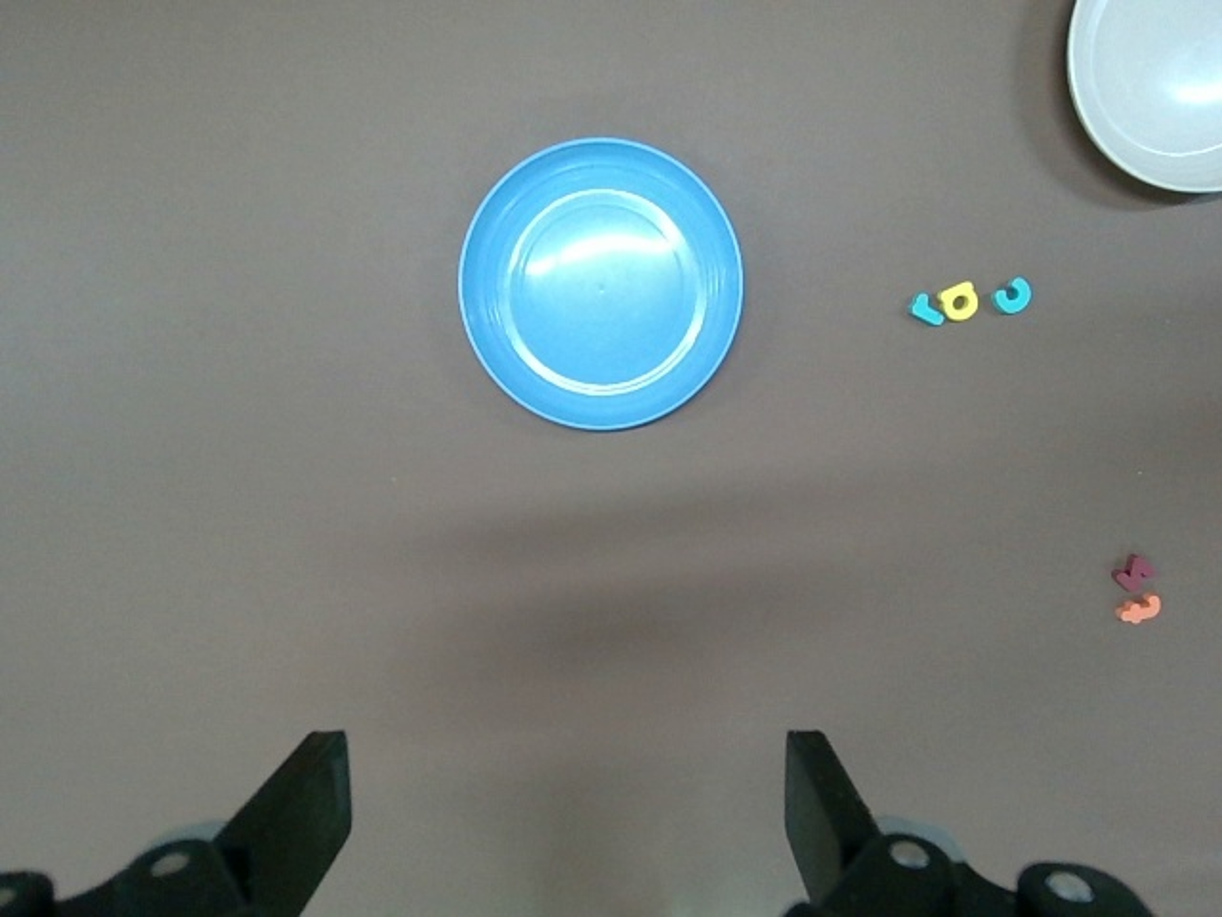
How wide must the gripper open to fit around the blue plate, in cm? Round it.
Something like 20 centimeters.

